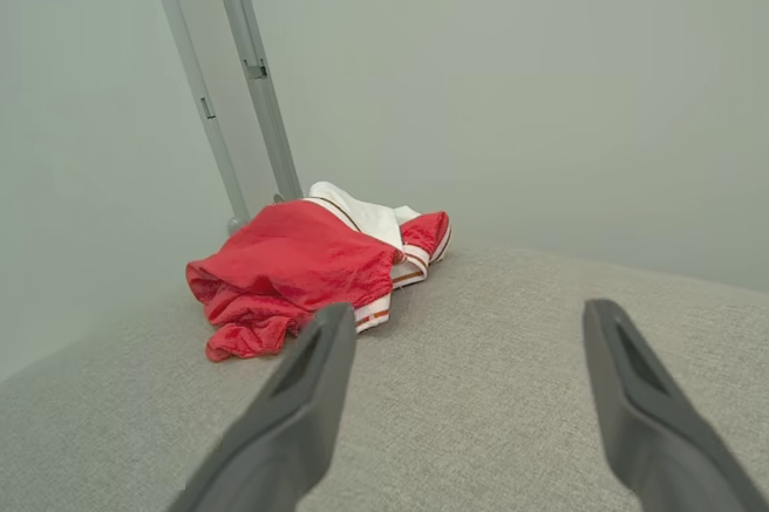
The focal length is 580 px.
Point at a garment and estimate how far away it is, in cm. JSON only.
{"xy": [331, 248], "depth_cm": 41.2}
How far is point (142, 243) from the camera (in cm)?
92.4
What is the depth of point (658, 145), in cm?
67.4
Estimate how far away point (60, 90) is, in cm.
79.0
